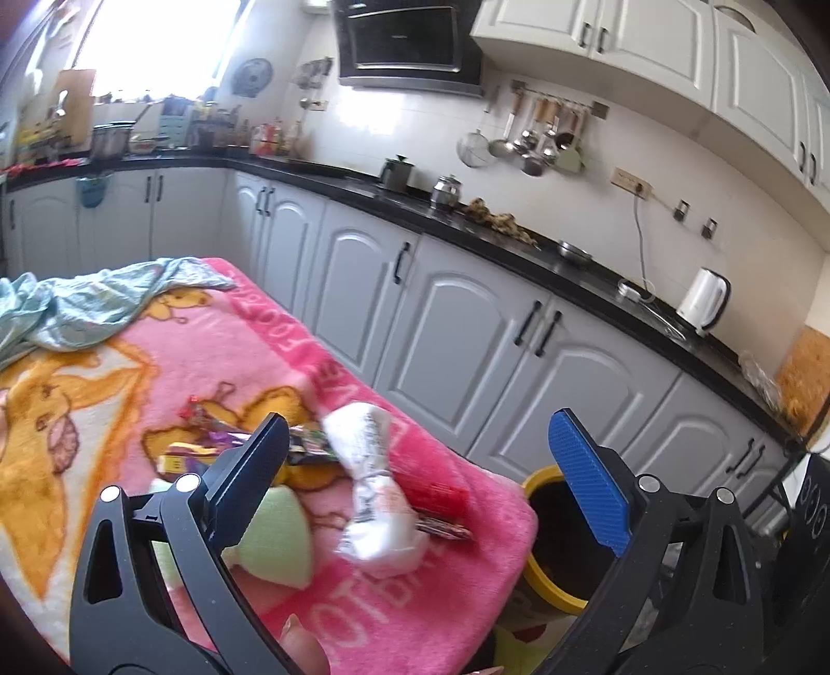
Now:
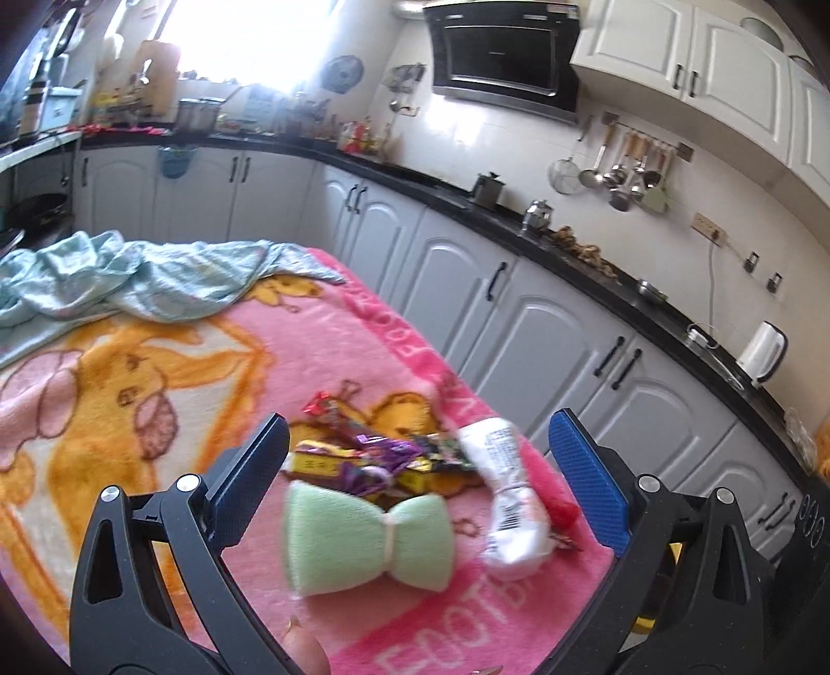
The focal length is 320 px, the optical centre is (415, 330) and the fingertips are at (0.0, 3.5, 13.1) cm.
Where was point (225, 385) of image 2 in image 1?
[116, 400]
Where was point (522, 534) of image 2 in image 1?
[377, 527]
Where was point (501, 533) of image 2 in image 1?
[357, 526]
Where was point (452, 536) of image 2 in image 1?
[308, 530]
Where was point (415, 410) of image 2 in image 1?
[286, 404]
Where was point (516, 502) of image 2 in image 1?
[373, 492]
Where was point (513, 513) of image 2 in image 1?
[369, 505]
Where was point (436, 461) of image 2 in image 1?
[297, 453]
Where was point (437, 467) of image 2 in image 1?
[300, 459]
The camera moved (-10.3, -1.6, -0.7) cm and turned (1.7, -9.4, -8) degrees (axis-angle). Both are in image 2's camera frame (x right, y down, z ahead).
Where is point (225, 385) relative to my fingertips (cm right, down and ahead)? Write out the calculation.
Match in image 1: (116, 400)
Lens distortion: too large to triangulate
Estimated depth ~ 29.6 cm
Right of the camera ~ -20.3 cm
Down from the camera ~ 5.8 cm
Offset = (right, down, depth) - fingertips = (-20.3, 5.8, 29.6) - (0.0, 3.5, 13.1) = (-20.3, 2.3, 16.5) cm
Between the fingers? no
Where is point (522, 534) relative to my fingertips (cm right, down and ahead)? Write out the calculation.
Match in image 1: (377, 527)
Lens distortion: too large to triangulate
Estimated depth ~ 21.3 cm
Right of the camera ~ 8.8 cm
Down from the camera ~ 16.8 cm
Offset = (right, down, depth) - fingertips = (8.8, 16.8, 21.3) - (0.0, 3.5, 13.1) = (8.8, 13.3, 8.2) cm
Between the fingers? no
